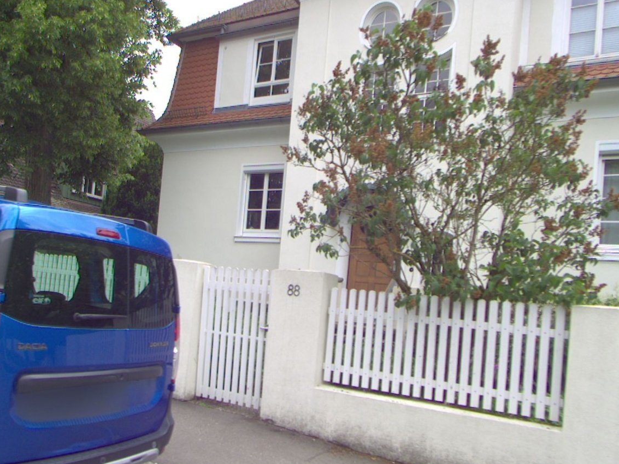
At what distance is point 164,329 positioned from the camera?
11.6 feet

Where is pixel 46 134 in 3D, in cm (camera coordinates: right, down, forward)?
(-723, -259, 1448)

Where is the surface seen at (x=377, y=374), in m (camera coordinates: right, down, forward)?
(0.66, 1.35, 5.27)

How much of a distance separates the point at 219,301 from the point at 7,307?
12.8 feet

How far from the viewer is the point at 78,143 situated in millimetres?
11556

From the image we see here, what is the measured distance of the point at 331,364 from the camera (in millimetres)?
5486

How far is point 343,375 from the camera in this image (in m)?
5.65

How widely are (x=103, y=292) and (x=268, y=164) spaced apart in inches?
370

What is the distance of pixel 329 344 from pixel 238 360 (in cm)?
116

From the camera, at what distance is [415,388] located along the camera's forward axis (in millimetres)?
5108

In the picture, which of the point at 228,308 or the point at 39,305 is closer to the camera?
the point at 39,305

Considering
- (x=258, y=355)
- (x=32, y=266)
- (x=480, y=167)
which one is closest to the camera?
(x=32, y=266)

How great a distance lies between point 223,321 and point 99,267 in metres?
2.47

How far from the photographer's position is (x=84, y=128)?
11.7 metres

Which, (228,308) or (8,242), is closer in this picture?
(8,242)

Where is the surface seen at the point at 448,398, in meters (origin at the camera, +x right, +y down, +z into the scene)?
(1.37, 1.59, 5.36)

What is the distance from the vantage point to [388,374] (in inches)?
205

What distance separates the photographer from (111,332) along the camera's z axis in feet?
9.78

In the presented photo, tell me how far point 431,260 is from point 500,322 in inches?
32.6

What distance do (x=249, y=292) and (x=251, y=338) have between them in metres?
0.50

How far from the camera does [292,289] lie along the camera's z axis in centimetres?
562

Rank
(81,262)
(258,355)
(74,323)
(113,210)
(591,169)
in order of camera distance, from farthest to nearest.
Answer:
(113,210) > (258,355) > (591,169) > (81,262) > (74,323)
